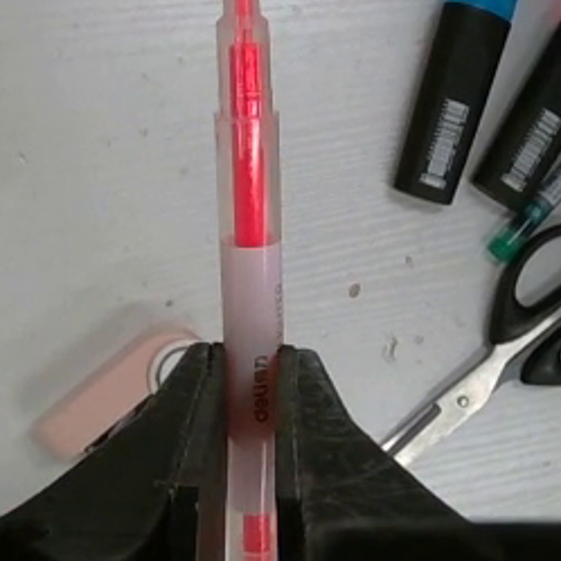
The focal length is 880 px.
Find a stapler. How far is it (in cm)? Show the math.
Location: (111, 393)
Edge pixels: (44, 448), (188, 329)
Apparent size = √((188 - 44)² + (448 - 329)²) = 187 px
Physical size ≈ 6.3 cm
Distance = focal length · physical size / apparent size = 880 · 6.3 / 187 = 29.6 cm
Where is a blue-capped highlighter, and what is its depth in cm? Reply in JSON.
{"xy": [462, 61], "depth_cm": 32.7}
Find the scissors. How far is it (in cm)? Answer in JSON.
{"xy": [537, 334], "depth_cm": 35.2}
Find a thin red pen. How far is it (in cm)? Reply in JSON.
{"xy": [246, 145], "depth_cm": 13.1}
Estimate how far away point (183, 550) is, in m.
0.074
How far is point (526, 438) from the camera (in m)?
0.358
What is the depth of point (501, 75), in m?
0.344
